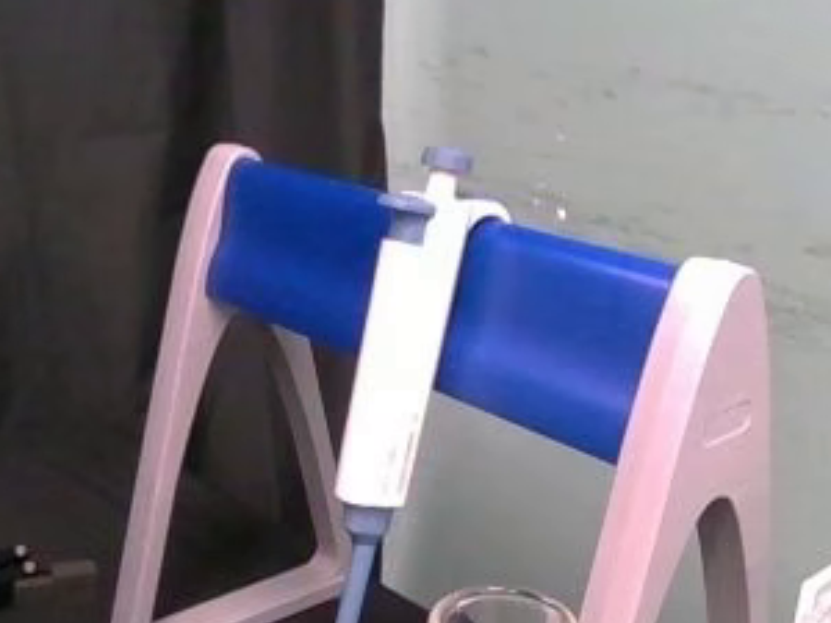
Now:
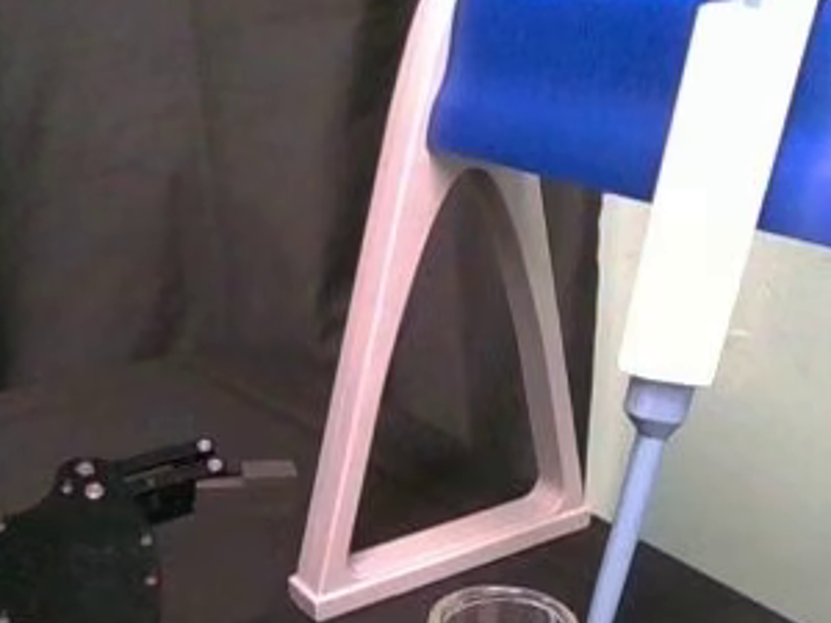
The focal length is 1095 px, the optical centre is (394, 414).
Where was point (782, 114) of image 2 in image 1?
[444, 316]
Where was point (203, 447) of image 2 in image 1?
[20, 552]
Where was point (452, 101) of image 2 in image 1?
[224, 260]
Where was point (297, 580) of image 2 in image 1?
out of view
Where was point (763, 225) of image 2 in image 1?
[437, 388]
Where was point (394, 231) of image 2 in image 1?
[182, 359]
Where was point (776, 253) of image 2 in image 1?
hidden
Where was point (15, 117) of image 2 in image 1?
out of view
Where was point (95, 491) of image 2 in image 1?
out of view
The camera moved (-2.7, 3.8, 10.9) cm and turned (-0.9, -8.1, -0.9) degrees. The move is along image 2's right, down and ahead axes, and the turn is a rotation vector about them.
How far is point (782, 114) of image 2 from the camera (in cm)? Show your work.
In image 1: (444, 316)
Lens distortion: small
With the camera's turn undone = (444, 316) rotated by (0.9, 8.1, 0.9) degrees = (603, 299)
Disparity in y = 299 - 114 = 185 px
Pixels from centre = 299 - 414 = -115 px
Depth = (focal length × move down - pixels from centre × move ahead) / disparity = (1095 × 3.8 - (-115) × 10.9) / 185 = (4161 - (-1253.5)) / 185 = 5414.5 / 185 = 29.3 cm
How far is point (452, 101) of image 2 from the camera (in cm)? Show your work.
In image 1: (224, 260)
Lens distortion: small
With the camera's turn undone = (224, 260) rotated by (0.9, 8.1, 0.9) degrees = (382, 243)
Disparity in y = 243 - 101 = 142 px
Pixels from centre = 243 - 414 = -171 px
Depth = (focal length × move down - pixels from centre × move ahead) / disparity = (1095 × 3.8 - (-171) × 10.9) / 142 = (4161 - (-1863.9)) / 142 = 6024.9 / 142 = 42.4 cm
